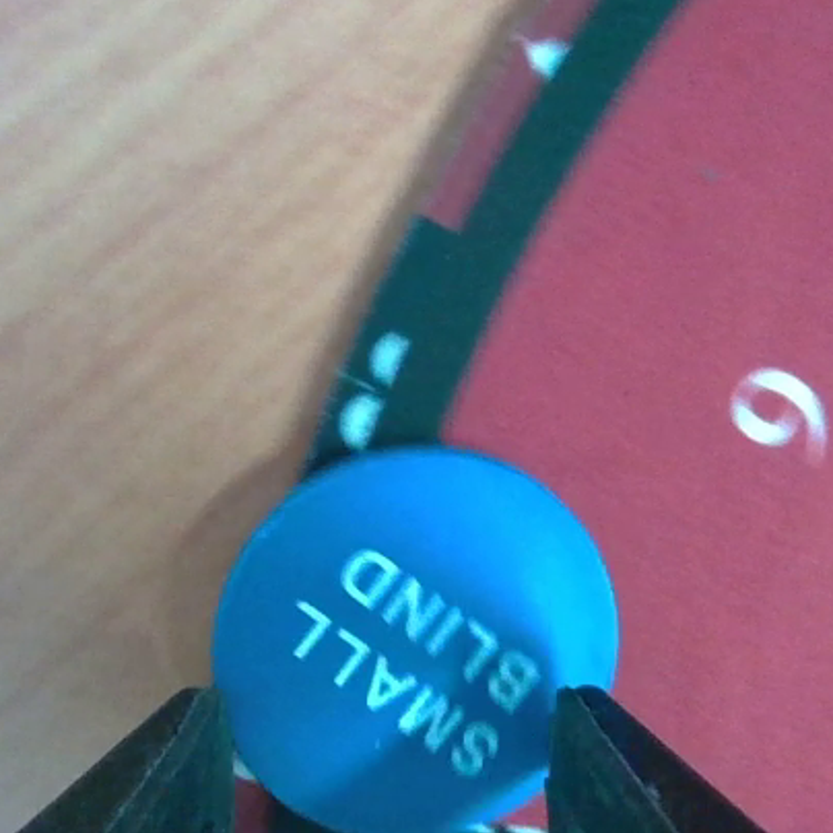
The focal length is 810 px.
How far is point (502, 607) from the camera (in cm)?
9.5
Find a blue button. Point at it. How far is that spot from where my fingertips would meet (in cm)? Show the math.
Where the fingertips would meet: pixel (388, 738), depth ≈ 9.5 cm
Blue button: pixel (413, 607), depth ≈ 9.4 cm
Ahead = object depth − fingertip depth = 9.4 − 9.5 = -0.1 cm
Right of the fingertips ≈ 0.3 cm
Down from the fingertips ≈ -1.6 cm
Straight-line distance = √(ahead² + right² + down²) = √((-0.1)² + 0.3² + (-1.6)²) = 1.6 cm
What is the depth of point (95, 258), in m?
0.091
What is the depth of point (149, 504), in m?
0.095
